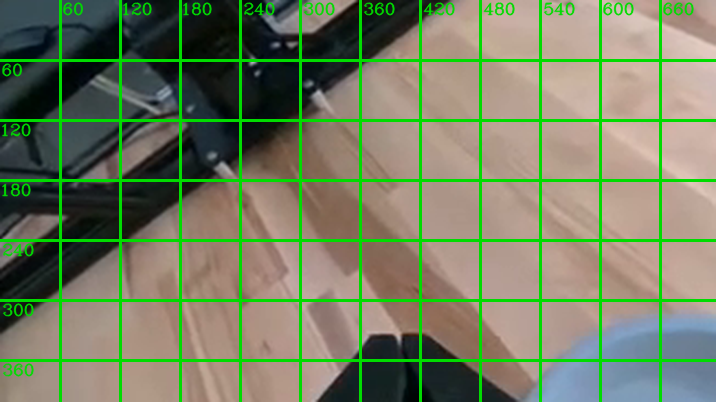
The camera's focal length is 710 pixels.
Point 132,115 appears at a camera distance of 83.9 centimeters.
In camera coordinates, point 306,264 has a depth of 51.6 centimeters.
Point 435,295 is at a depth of 43.9 centimeters.
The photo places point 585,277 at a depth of 39.7 centimeters.
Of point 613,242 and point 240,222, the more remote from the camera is point 240,222.
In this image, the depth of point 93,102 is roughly 92.9 centimeters.
